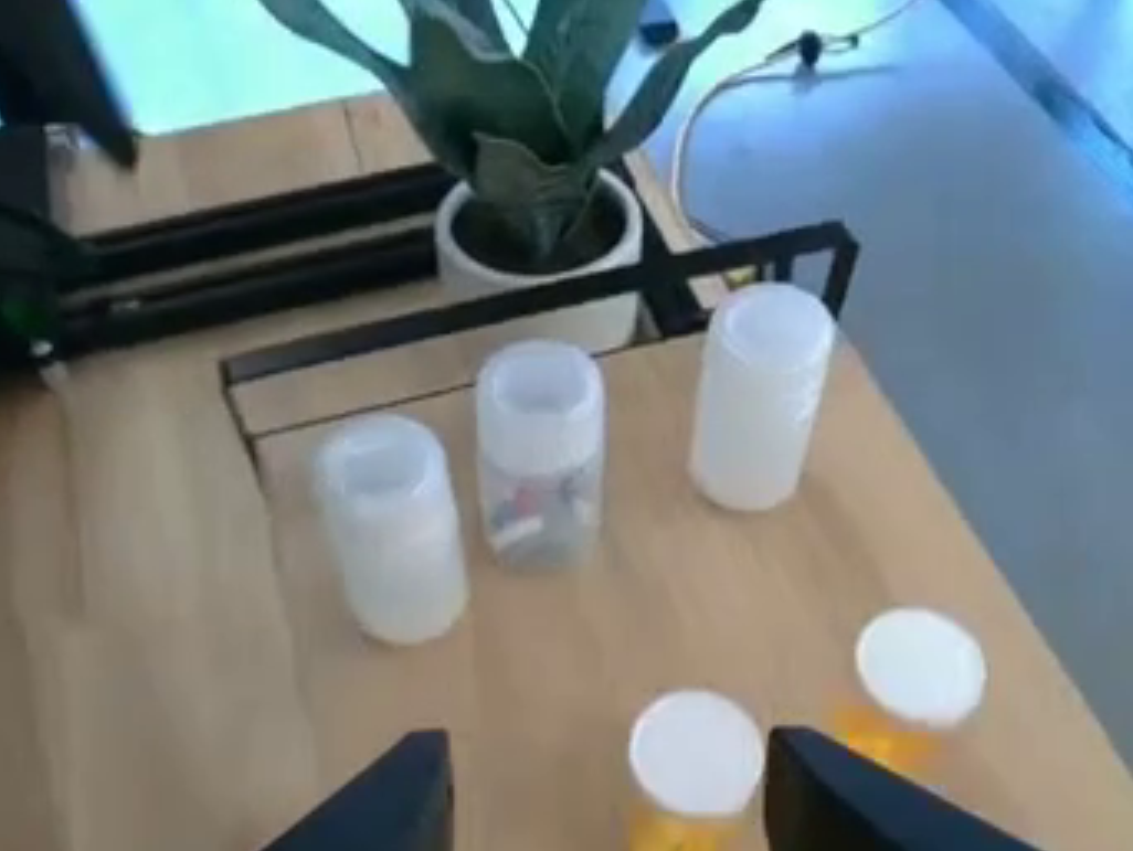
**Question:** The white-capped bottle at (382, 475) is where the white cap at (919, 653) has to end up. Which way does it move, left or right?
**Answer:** left

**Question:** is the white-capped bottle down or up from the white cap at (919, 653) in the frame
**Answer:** up

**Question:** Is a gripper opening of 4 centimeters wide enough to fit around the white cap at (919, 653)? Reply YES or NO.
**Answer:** YES

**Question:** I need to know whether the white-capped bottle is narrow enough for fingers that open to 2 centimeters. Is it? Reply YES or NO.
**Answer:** NO

